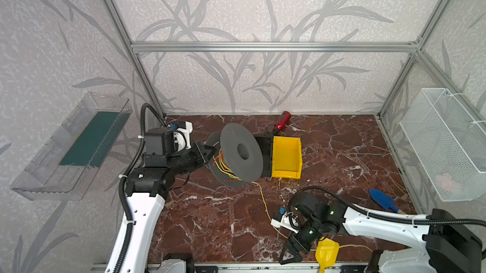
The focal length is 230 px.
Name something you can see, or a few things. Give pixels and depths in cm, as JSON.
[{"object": "white wire basket", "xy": [464, 157], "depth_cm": 63.1}, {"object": "red handled screwdriver", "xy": [284, 118], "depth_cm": 116.7}, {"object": "blue wooden handled tool", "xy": [384, 201], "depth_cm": 92.4}, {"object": "pink item in basket", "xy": [445, 180], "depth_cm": 74.4}]
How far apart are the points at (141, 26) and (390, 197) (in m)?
1.21
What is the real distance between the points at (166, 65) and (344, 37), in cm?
78.9
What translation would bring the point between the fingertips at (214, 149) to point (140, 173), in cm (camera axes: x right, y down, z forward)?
-10.8, 3.5, -23.8
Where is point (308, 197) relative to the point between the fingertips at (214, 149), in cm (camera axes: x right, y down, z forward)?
28.1, 13.3, -6.8
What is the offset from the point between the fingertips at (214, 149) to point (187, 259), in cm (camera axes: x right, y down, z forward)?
-6.3, 30.8, -6.7
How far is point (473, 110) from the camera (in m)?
0.73
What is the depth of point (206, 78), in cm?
111.2
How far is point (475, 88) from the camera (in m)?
0.74
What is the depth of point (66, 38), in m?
0.68
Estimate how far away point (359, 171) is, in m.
1.02
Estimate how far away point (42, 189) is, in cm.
60.2
